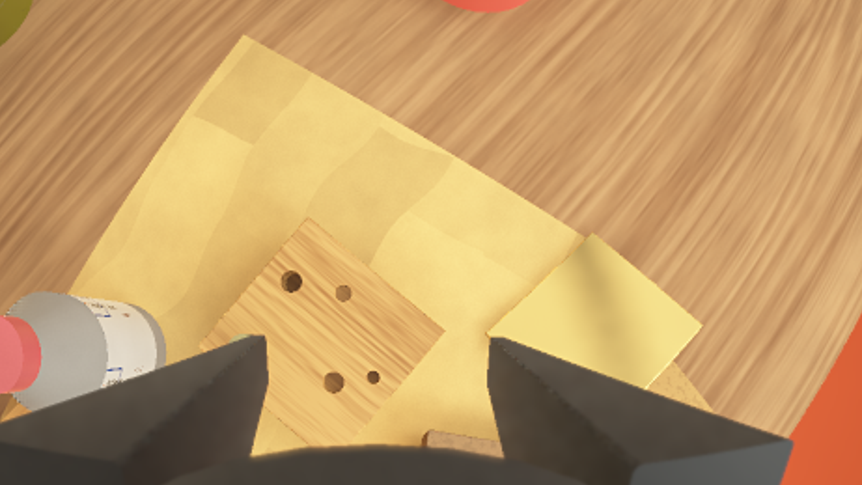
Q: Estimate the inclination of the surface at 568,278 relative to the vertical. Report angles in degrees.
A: Approx. 64°
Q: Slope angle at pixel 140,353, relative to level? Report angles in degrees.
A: Approx. 90°
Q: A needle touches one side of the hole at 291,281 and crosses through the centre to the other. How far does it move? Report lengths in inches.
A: Approx. 0.4 inches
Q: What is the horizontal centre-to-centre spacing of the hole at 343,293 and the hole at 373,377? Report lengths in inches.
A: Approx. 1.6 inches
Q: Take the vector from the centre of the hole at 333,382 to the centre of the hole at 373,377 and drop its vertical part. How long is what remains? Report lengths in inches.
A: Approx. 0.7 inches
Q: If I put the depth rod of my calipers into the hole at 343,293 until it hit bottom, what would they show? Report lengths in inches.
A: Approx. 0.2 inches
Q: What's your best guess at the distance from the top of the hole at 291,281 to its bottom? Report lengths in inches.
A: Approx. 0.6 inches
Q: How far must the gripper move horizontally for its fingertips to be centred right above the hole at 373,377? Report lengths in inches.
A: Approx. 0.6 inches
